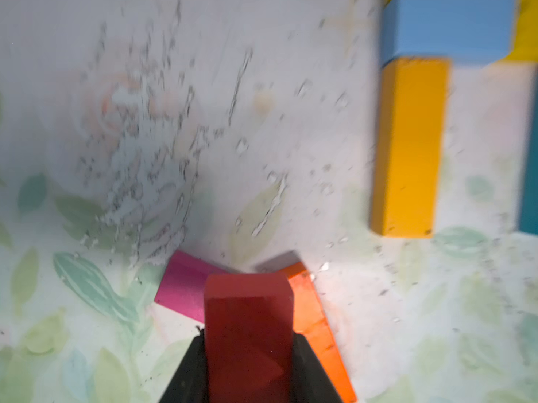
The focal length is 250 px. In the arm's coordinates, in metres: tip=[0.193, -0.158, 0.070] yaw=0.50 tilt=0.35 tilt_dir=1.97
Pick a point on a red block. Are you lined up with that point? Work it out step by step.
Red block: at (248, 301)
Where the gripper would land: (248, 336)
Error right in the picture ≈ 0.000 m
Error up in the picture ≈ 0.024 m
Picture right, in the arm's axes = (cos(yaw), sin(yaw)) = (cos(0.50), sin(0.50)) = (0.878, 0.479)
Picture up, in the arm's axes = (-sin(yaw), cos(yaw)) = (-0.479, 0.878)
Move = error right × picture right + error up × picture up = 0.000 × (0.878, 0.479) + 0.024 × (-0.479, 0.878) = (-0.011, 0.021) m
Target = tip + move = (0.193, -0.158) + (-0.011, 0.021) = (0.182, -0.137) m
Distance to move = √((-0.011)² + 0.021²) = 0.024 m
Lined up (within 0.02 m)? 0.024 ≥ 0.02, so no
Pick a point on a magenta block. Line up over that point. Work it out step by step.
Magenta block: at (180, 291)
Where the gripper would land: (248, 336)
Error right in the picture ≈ -0.040 m
Error up in the picture ≈ -0.010 m, ignoring height (the point only appears above the landing spot because of the viewpoint)
Picture right, in the arm's axes = (cos(yaw), sin(yaw)) = (cos(0.50), sin(0.50)) = (0.878, 0.479)
Picture up, in the arm's axes = (-sin(yaw), cos(yaw)) = (-0.479, 0.878)
Move = error right × picture right + error up × picture up = -0.040 × (0.878, 0.479) + (-0.010) × (-0.479, 0.878) = (-0.030, -0.028) m
Target = tip + move = (0.193, -0.158) + (-0.030, -0.028) = (0.163, -0.186) m
Distance to move = √((-0.030)² + (-0.028)²) = 0.041 m
Lined up to begin with (within 0.02 m)? 0.041 ≥ 0.02, so no
